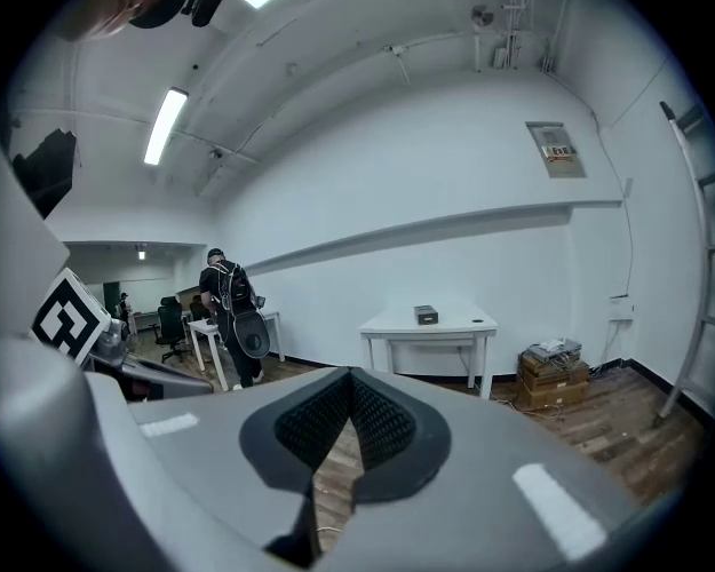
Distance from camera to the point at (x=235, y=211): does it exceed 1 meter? yes
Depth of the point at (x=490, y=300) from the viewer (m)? around 1.26 meters
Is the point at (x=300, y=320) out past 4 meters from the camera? no
